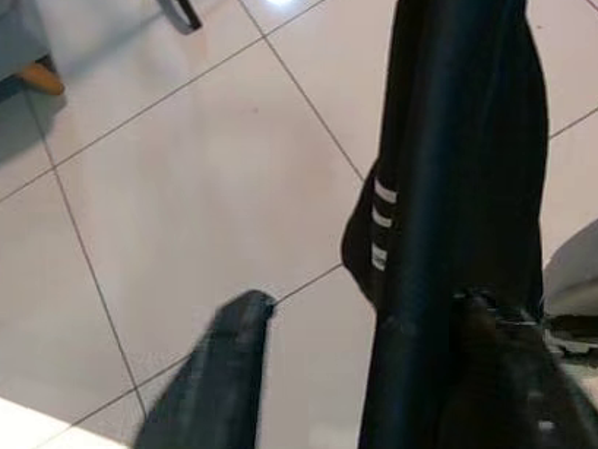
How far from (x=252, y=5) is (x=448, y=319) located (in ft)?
4.446

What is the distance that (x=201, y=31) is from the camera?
133.2 cm

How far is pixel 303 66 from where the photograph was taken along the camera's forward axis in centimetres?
124.8

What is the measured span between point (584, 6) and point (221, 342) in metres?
1.236

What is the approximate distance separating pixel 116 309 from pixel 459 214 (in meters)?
1.074

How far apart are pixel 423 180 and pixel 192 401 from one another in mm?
48

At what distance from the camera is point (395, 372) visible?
0.087 metres

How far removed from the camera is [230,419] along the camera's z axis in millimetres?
75

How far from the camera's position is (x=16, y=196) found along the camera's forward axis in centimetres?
121.7

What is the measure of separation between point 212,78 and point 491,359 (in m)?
1.254

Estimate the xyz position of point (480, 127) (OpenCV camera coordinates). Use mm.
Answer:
(32, -17, 103)

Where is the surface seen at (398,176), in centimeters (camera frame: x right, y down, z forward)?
(1.6, -0.8, 9.8)

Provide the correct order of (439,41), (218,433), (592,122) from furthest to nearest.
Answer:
1. (592,122)
2. (439,41)
3. (218,433)

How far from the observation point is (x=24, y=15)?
1.132m

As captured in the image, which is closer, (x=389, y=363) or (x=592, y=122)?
(x=389, y=363)

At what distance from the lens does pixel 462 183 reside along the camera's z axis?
9.6cm

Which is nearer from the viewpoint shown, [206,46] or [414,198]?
[414,198]

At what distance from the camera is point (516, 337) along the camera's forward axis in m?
0.088

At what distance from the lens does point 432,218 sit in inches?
3.61

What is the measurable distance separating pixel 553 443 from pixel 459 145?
0.048m

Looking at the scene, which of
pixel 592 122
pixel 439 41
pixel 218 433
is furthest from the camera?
pixel 592 122

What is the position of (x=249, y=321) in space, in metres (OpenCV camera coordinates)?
(-0.008, 0.016, 0.101)

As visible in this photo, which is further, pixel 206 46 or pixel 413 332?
pixel 206 46
